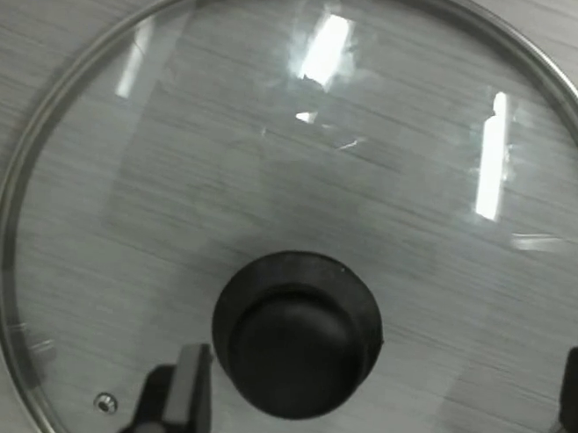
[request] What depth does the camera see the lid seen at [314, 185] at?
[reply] I'd estimate 24.8 centimeters.
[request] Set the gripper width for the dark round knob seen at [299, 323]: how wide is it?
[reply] About 5.6 centimeters, judging by the image.
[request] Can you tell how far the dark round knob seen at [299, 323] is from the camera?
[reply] I'd estimate 20.7 centimeters.
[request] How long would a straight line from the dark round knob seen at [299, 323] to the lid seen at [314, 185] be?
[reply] About 6.7 centimeters apart.
